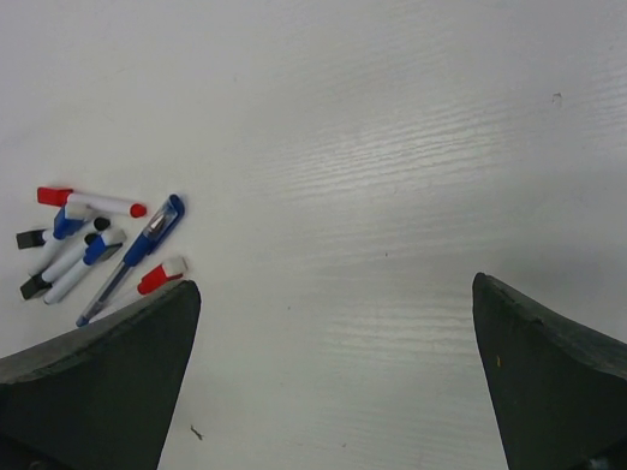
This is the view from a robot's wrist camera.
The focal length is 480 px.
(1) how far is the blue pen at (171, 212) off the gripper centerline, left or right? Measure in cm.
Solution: left: 10.4 centimeters
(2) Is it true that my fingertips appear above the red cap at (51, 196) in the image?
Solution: no
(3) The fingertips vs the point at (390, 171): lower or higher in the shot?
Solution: lower
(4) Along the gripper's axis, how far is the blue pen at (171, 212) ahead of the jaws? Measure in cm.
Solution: 11.3 centimeters
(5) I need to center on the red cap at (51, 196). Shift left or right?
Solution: left
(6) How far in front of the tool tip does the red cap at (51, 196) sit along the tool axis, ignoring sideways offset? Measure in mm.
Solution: 155 millimeters
